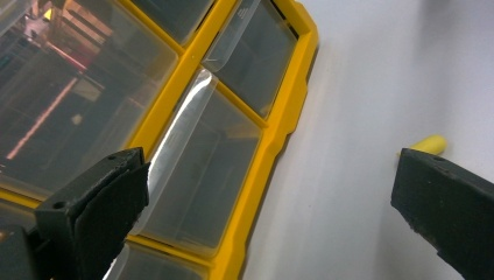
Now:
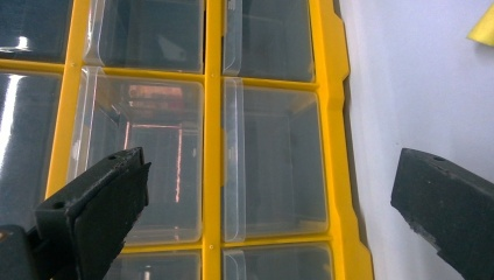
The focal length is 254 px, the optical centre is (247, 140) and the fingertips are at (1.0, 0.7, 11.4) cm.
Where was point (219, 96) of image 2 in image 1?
[189, 79]
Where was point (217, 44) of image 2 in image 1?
[211, 35]
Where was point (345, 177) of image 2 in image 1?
[251, 215]
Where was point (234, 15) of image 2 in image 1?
[240, 23]
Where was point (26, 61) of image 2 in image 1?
out of view
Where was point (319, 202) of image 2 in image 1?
[216, 227]
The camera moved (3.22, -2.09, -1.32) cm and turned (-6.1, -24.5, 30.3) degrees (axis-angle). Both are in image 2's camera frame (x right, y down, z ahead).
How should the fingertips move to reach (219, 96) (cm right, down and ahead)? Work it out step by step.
In image 1: (189, 79)
Lens distortion: small
Corrected for the turn = (189, 79) rotated by (6.1, 24.5, -30.3) degrees = (264, 62)
Parallax in x = 264 - 219 = 45 px
Pixels from centre = 264 - 247 = 17 px
Depth = (focal length * move right - pixels from centre * move ahead) / parallax = (254 * 3.22 - 17 * (-1.32)) / 45 = (817.88 - (-22.44)) / 45 = 840.32 / 45 = 18.7 cm
Right of the camera = (x - centre x) * depth / focal length = (219 - 247) * 18.7 / 254 = -2.1 cm
Down from the camera = (y - centre y) * depth / focal length = (96 - 140) * 18.7 / 254 = -3.2 cm
From the fingertips = (right, down, depth) - fingertips = (-2.1, -3.2, 18.7) - (1.0, 0.7, 11.4) = (-3.1, -3.9, 7.3) cm
If I closed now, would that point be between the fingertips? no
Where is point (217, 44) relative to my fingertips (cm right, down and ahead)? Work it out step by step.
In image 1: (211, 35)
Lens distortion: small
Corrected for the turn = (211, 35) rotated by (6.1, 24.5, -30.3) degrees = (259, 10)
Parallax in x = 259 - 217 = 42 px
Pixels from centre = 259 - 247 = 12 px
Depth = (focal length * move right - pixels from centre * move ahead) / parallax = (254 * 3.22 - 12 * (-1.32)) / 42 = (817.88 - (-15.84)) / 42 = 833.72 / 42 = 19.9 cm
Right of the camera = (x - centre x) * depth / focal length = (217 - 247) * 19.9 / 254 = -2.4 cm
Down from the camera = (y - centre y) * depth / focal length = (44 - 140) * 19.9 / 254 = -7.5 cm
From the fingertips = (right, down, depth) - fingertips = (-2.4, -7.5, 19.9) - (1.0, 0.7, 11.4) = (-3.4, -8.2, 8.5) cm
If I closed now, would that point be between the fingertips? no
